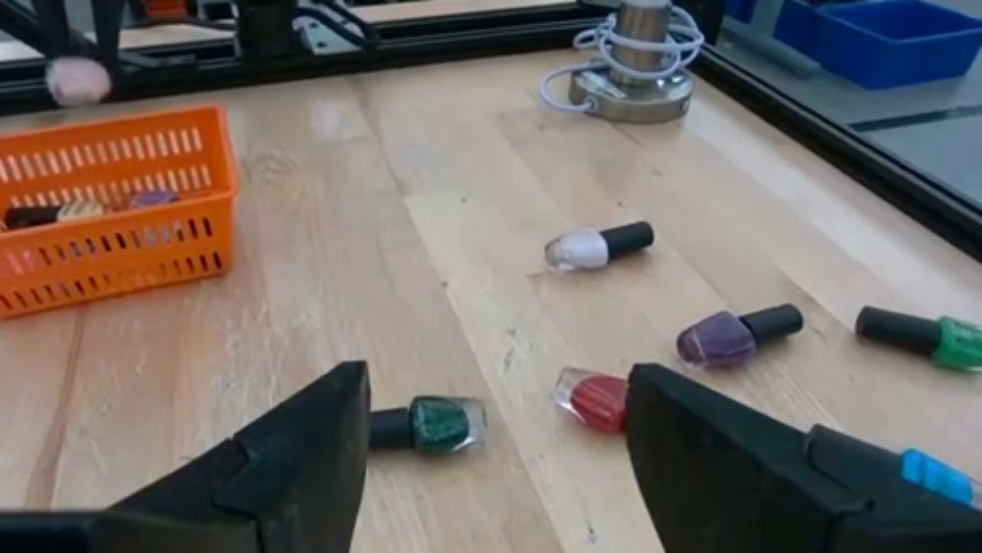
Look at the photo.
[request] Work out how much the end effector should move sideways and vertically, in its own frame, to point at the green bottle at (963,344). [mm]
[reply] right: 233 mm and down: 76 mm
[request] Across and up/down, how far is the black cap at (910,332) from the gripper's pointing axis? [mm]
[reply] right: 216 mm and down: 75 mm
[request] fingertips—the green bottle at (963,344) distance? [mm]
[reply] 295 mm
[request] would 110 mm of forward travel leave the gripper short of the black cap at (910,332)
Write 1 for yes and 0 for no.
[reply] 1
